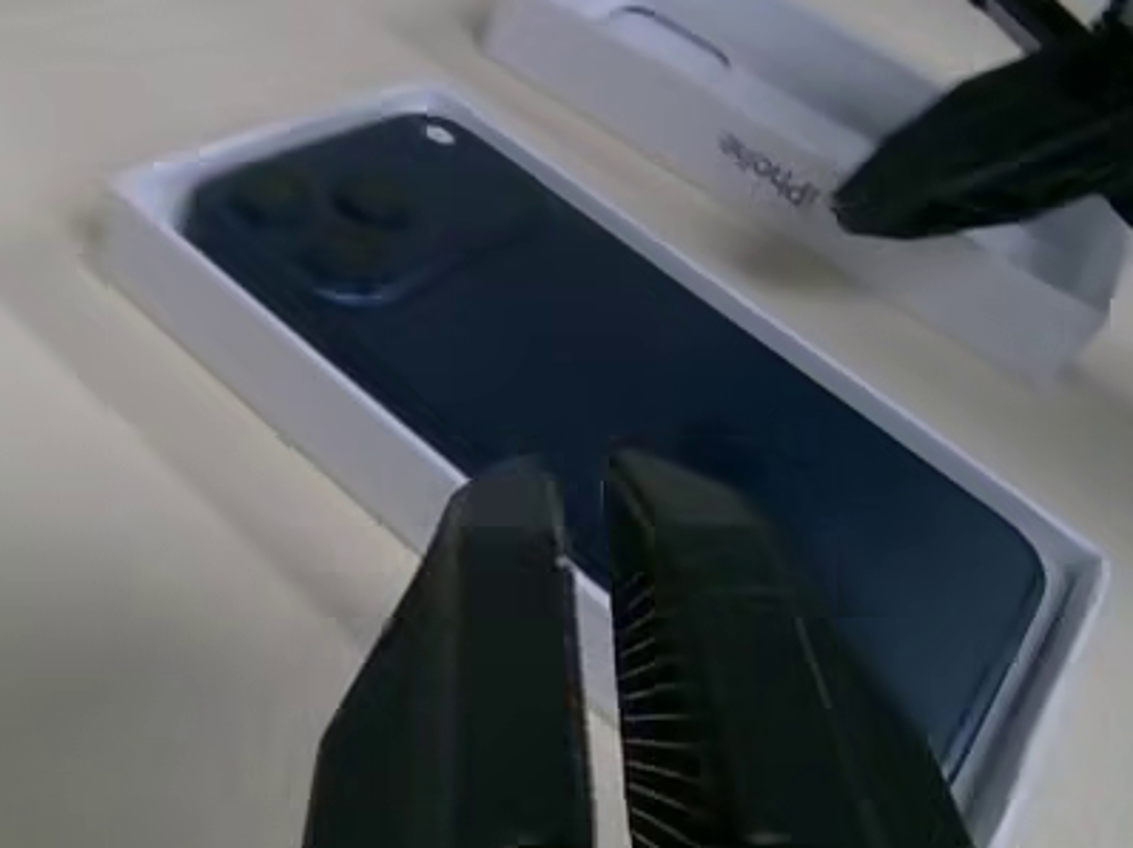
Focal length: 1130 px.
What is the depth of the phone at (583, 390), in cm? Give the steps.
Actual size ≈ 16.0 cm
Opposite edges: (265, 160), (998, 691)
Size in pixels = √((998 − 265)² + (691 − 160)²) = 905 px
Distance = focal length × actual size / size in pixels = 1130 × 16.0 / 905 = 20.0 cm
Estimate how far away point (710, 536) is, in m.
0.077
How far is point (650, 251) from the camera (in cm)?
23.8
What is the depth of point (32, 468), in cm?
16.8
